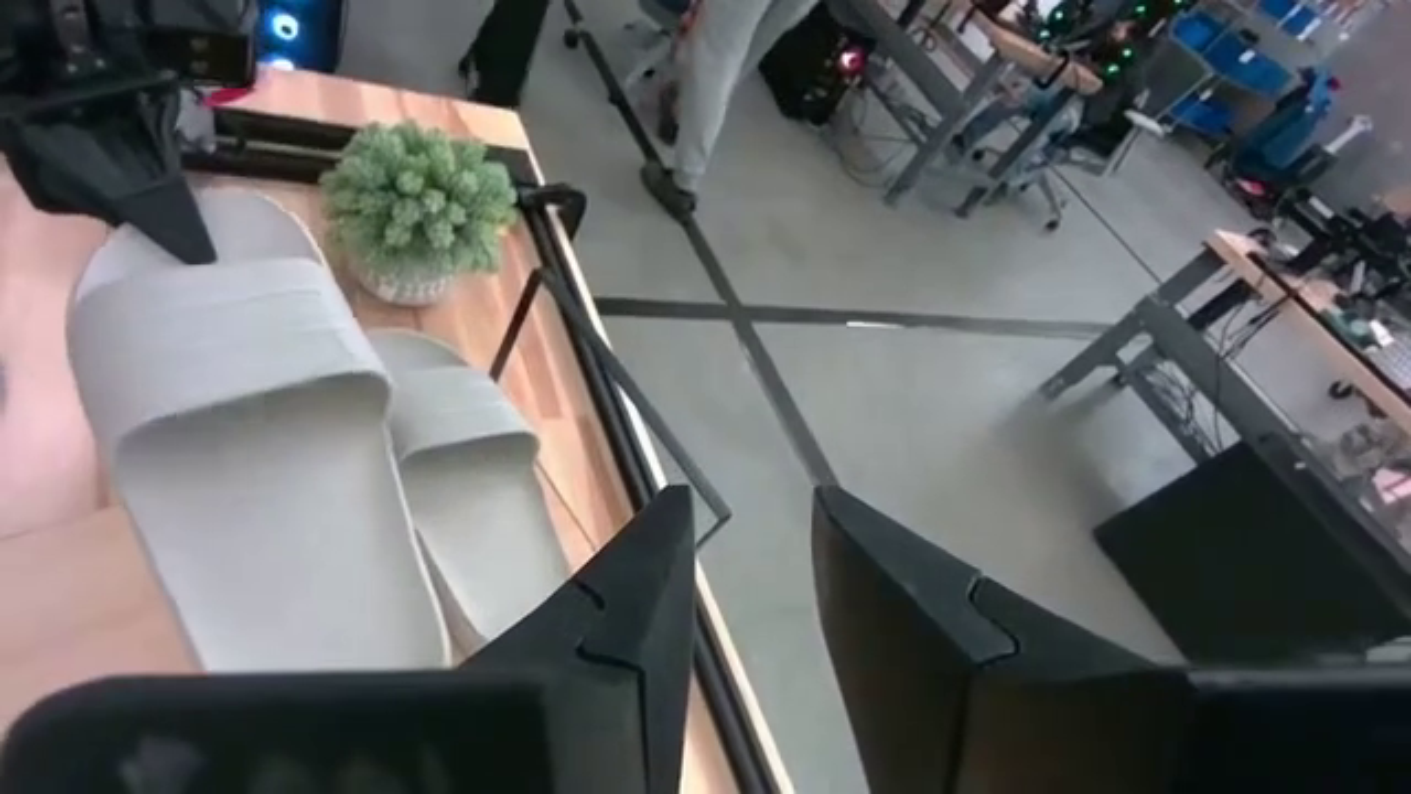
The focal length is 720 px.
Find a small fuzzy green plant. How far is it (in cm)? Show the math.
Location: (419, 197)
Edge pixels: (325, 201), (514, 201)
Apparent size = 514 - 325 = 189 px
Actual size ≈ 14.4 cm
Distance = focal length * actual size / apparent size = 720 * 14.4 / 189 = 54.9 cm
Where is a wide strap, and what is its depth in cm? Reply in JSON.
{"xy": [199, 338], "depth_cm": 26.5}
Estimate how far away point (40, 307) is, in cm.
48.2
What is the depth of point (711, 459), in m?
1.92
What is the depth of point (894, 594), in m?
0.08
